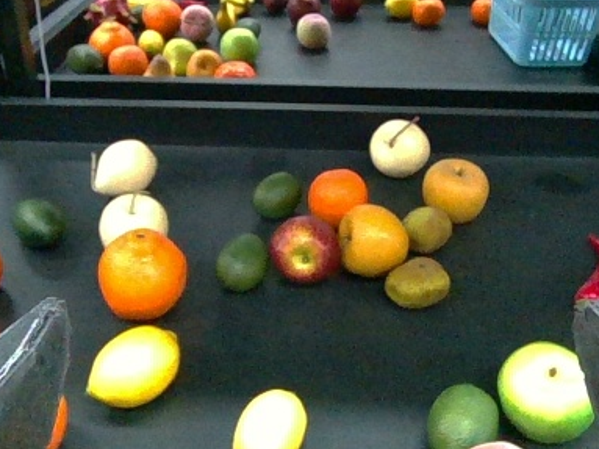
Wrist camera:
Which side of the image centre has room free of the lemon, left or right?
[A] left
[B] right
[B]
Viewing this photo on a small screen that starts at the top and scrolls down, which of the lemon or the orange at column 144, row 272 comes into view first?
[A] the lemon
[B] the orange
[B]
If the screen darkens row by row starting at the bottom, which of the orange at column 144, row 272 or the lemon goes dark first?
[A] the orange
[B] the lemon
[B]
